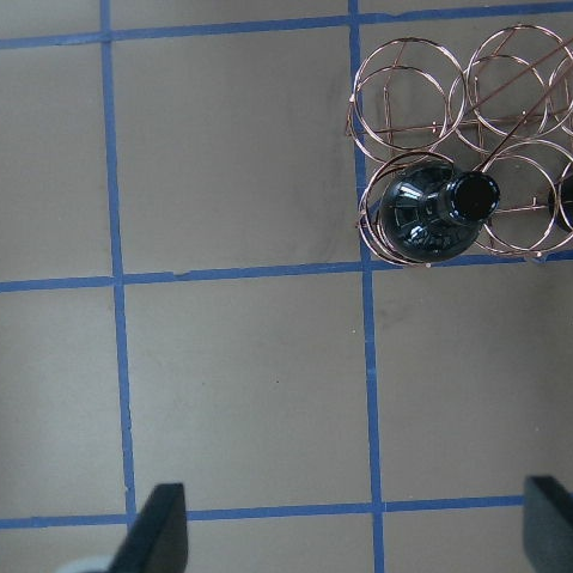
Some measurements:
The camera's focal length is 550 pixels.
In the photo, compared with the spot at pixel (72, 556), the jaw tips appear higher.
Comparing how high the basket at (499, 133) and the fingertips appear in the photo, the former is higher.
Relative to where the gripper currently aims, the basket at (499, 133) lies 16 centimeters to the right and 17 centimeters up.
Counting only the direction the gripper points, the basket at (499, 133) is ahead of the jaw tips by 36 centimeters.
